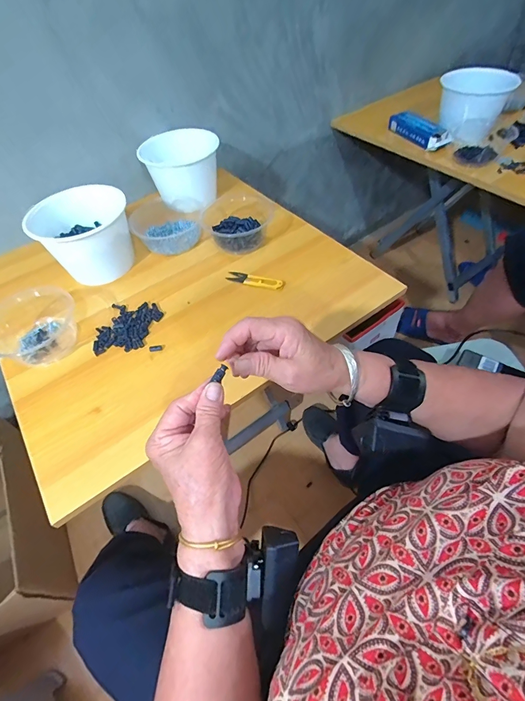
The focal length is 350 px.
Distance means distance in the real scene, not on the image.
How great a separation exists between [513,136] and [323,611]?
83.4 cm

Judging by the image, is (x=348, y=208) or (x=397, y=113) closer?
(x=397, y=113)

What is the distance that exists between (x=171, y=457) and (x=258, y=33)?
81.3 cm

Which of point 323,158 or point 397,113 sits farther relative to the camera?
point 323,158

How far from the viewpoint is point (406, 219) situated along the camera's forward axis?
3.966 feet

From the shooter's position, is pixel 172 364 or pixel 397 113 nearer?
pixel 172 364

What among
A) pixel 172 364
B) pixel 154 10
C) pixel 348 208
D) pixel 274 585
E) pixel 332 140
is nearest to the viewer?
pixel 274 585

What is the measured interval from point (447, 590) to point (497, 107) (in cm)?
80.2

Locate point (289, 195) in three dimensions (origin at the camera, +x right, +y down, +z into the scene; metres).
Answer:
(0.079, -0.449, 1.017)

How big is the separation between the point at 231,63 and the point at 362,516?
817mm

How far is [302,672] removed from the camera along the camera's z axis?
0.211m

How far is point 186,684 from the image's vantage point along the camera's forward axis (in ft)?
0.744

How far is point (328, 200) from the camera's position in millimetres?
1120

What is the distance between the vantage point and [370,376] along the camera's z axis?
12.28 inches

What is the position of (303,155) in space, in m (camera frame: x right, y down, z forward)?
(0.112, -0.529, 0.955)

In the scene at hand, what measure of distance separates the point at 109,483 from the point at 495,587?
0.384m

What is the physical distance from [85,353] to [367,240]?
1083mm

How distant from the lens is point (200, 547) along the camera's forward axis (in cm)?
25.0

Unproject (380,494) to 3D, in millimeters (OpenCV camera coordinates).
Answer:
(118, 144, 352)

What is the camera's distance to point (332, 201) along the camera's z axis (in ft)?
3.700

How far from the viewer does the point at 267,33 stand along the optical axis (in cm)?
69.3

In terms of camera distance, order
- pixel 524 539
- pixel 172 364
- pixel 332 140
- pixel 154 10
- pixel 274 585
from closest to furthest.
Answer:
pixel 524 539, pixel 274 585, pixel 172 364, pixel 154 10, pixel 332 140

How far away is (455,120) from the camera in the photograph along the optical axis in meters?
0.694
